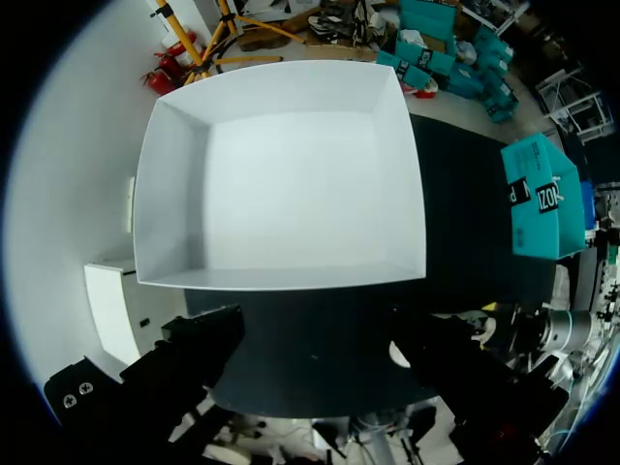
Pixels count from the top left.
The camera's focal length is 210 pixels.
The box @ (282,174) is how far from the camera?
Options: 0.218 m | 0.340 m

0.340 m

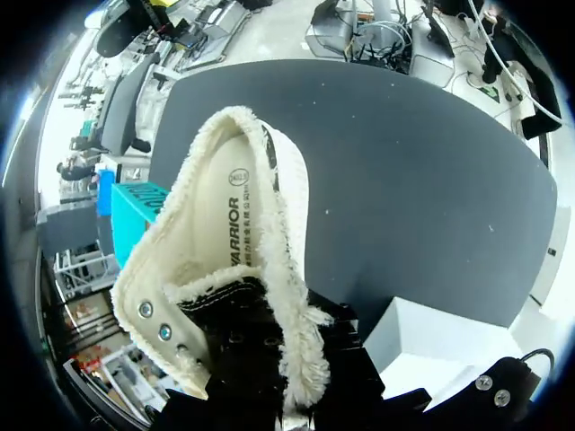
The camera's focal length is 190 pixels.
Pixel (412,155) is how far from the camera?
Options: 0.242 m | 0.464 m

0.242 m

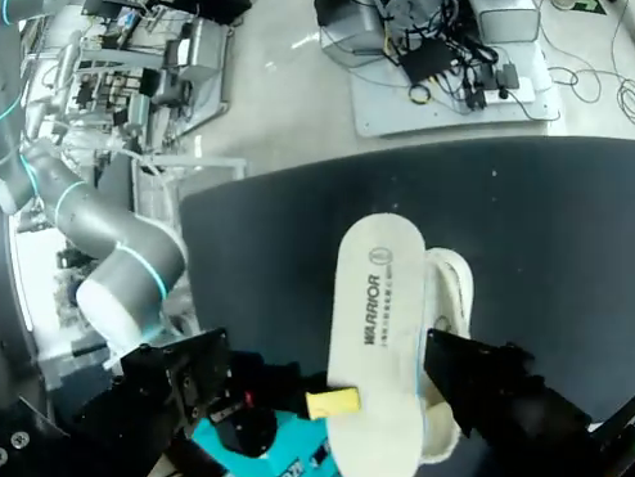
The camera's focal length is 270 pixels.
The shoe @ (453,292) is how far from the camera?
Options: 0.242 m | 0.380 m | 0.597 m

0.242 m

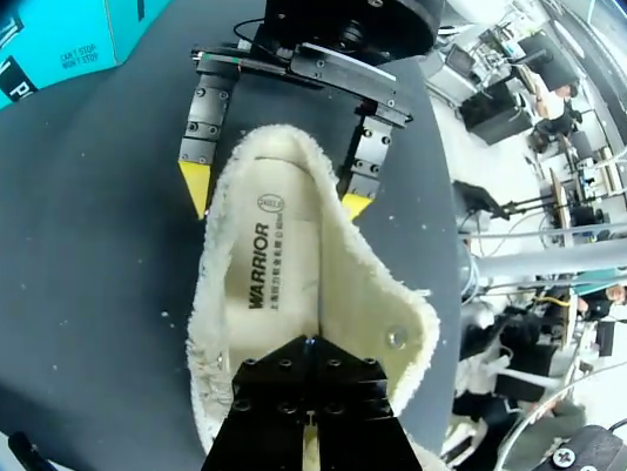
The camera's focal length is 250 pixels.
Pixel (258,202) is how far from the camera?
Options: 0.147 m | 0.087 m

0.147 m

